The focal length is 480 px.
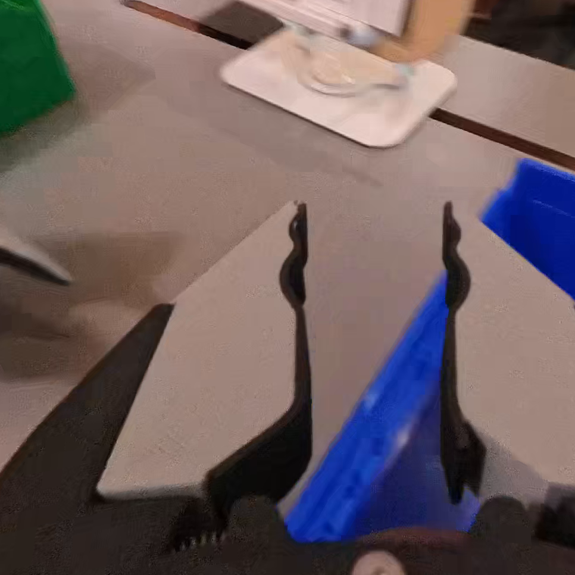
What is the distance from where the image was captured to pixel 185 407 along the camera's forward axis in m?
0.078

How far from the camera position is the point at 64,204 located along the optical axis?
17.71 inches

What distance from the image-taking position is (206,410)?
0.078 metres

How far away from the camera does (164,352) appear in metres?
0.089

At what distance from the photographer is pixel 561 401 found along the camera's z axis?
6.9 cm

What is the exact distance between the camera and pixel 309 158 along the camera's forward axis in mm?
452

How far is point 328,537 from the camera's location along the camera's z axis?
243 mm

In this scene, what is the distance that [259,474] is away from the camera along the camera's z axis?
0.072 meters

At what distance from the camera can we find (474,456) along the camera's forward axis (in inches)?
2.70
